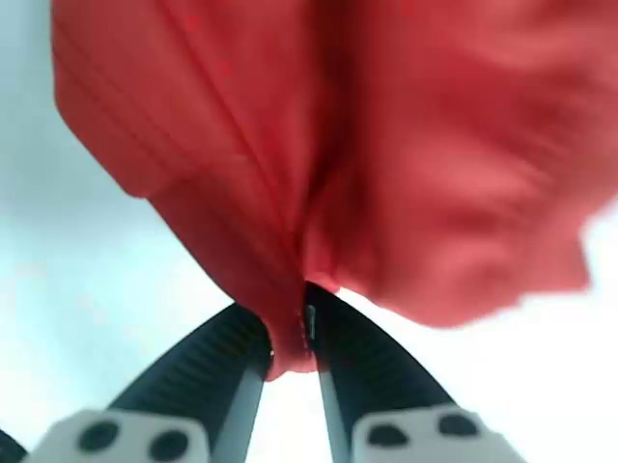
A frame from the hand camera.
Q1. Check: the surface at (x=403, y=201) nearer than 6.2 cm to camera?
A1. no

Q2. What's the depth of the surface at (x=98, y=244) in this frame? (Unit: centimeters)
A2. 15.4 cm

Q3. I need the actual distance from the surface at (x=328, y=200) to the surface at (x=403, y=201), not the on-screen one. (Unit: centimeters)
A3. 2.4 cm

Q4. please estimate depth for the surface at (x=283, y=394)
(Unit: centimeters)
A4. 18.7 cm

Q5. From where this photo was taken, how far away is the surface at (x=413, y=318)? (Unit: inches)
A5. 6.2 in

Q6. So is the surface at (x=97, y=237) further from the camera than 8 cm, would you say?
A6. yes

